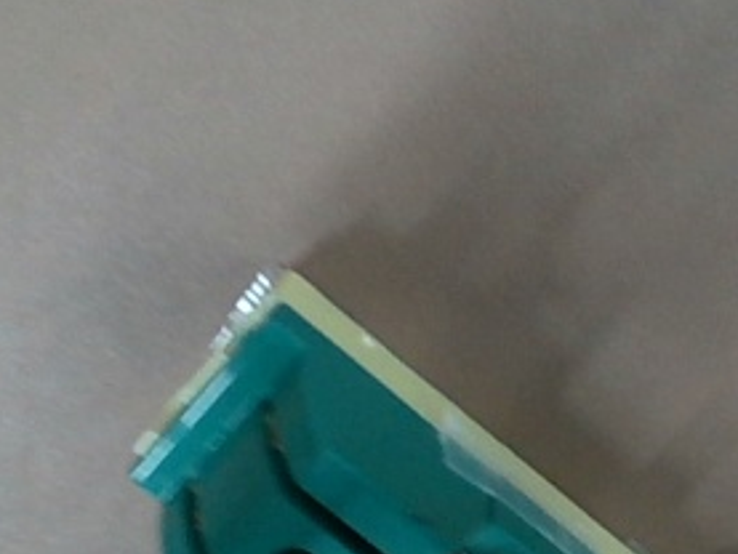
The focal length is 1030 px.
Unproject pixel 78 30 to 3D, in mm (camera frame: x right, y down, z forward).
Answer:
(-51, -43, 188)

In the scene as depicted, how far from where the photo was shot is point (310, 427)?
16.1 cm

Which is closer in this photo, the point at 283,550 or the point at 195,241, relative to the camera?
the point at 283,550

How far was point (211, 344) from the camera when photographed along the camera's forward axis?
20.3cm

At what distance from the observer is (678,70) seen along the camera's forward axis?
17.8cm

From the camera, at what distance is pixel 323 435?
0.160 metres

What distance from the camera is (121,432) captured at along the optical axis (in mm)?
212

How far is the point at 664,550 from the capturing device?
0.675 ft

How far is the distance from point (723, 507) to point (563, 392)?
0.041 meters

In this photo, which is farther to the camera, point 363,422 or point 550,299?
point 550,299

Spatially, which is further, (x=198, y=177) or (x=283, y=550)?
(x=198, y=177)

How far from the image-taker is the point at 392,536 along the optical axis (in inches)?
6.26

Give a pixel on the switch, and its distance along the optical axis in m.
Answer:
(369,507), 0.158 m

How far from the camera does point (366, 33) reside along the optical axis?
18.2 centimetres

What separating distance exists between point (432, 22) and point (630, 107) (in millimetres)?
37

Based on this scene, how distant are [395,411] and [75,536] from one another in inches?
3.35

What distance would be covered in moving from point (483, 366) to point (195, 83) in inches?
2.93

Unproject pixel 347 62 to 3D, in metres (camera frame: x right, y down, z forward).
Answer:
(-0.004, -0.037, 0.184)
